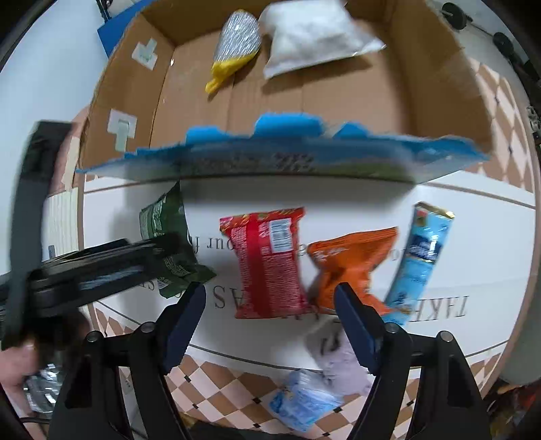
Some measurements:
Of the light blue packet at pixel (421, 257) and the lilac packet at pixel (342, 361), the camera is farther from the lilac packet.
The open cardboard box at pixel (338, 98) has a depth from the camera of 17 centimeters.
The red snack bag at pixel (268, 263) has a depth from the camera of 20 centimeters.
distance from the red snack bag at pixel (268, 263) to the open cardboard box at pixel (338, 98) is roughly 18 centimeters
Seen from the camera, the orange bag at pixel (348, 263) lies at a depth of 17 centimeters.
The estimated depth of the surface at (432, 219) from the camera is 15 centimeters.
